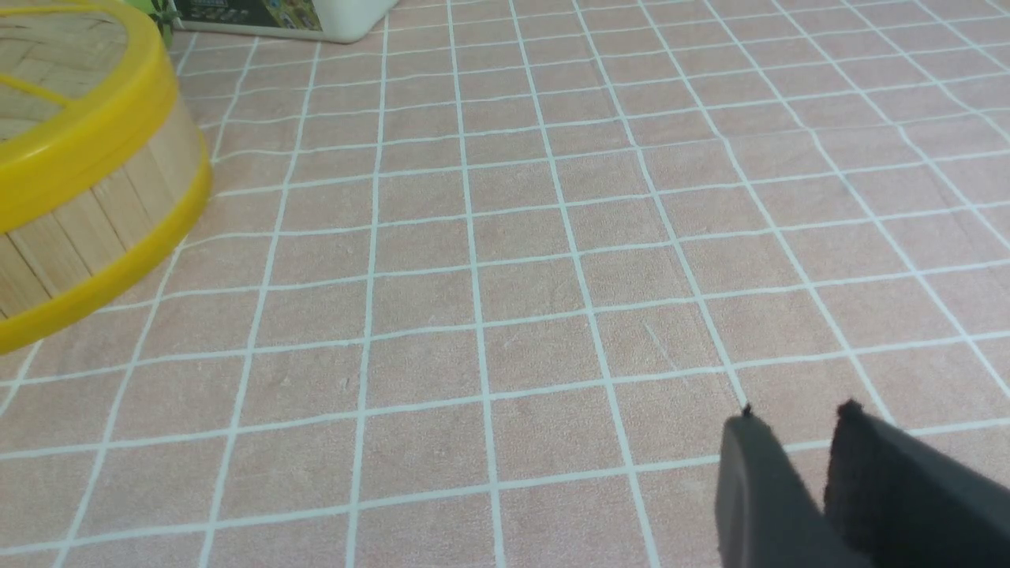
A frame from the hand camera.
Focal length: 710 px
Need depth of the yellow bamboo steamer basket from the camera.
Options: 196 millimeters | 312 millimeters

312 millimeters

